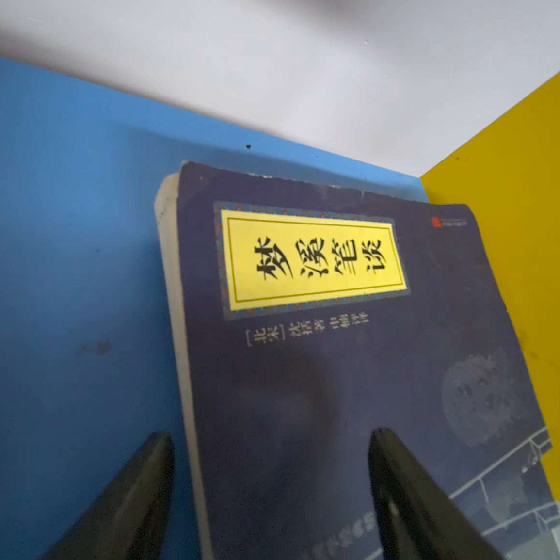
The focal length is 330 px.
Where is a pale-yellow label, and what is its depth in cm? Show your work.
Position in the image: (293, 260)
Endpoints: (309, 217), (318, 300)
Size in pixels = √((318 - 309)² + (300 - 217)²) = 83 px
Actual size ≈ 3.2 cm
Depth = focal length · actual size / size in pixels = 330 · 3.2 / 83 = 12.7 cm
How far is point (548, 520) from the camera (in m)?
0.152
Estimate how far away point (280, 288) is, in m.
0.114
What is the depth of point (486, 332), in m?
0.172
